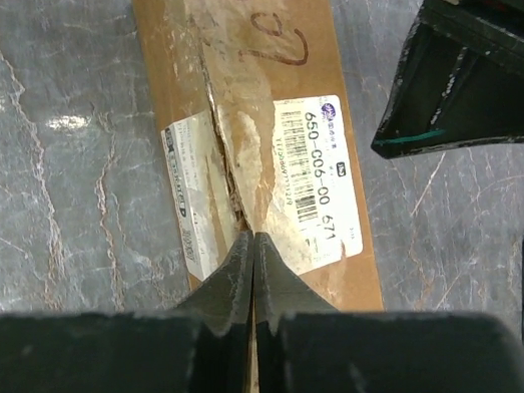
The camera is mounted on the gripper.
the label at (309, 139) estimated length ... 7.3 centimetres
the label at (309, 139) z distance from camera ... 17.0 centimetres
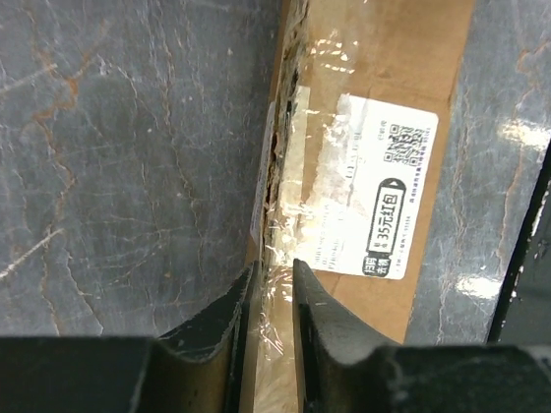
the white label at (374, 158) estimated length ... 7.5 centimetres
the white label at (374, 158) z distance from camera ... 16.4 centimetres
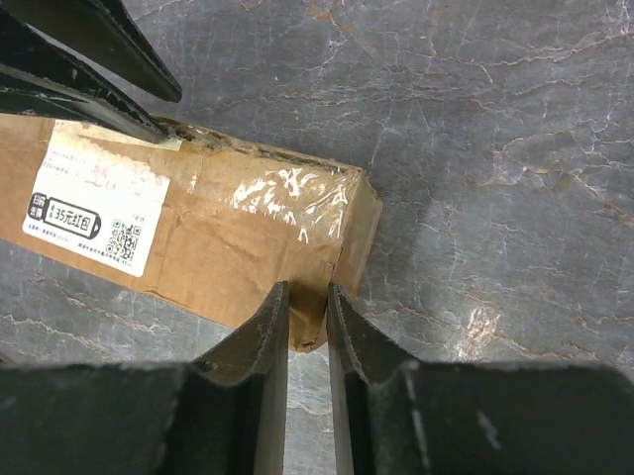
the small white shipping label z distance from camera ... 17.7 centimetres
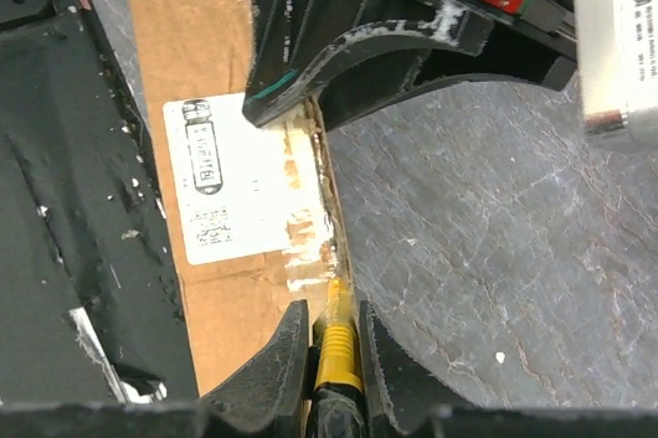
the small white shipping label at (227, 163) z distance from camera ... 21.8 centimetres
